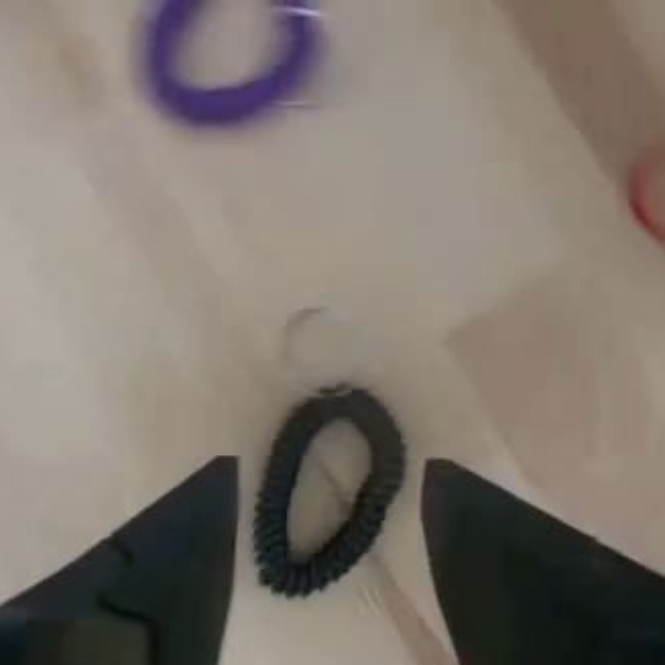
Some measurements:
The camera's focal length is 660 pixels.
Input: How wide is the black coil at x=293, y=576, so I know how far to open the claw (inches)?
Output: Approximately 1.4 inches
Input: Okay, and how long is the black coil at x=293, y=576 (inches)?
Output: Approximately 2.4 inches
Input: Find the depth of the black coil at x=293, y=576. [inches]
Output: Approximately 7.2 inches
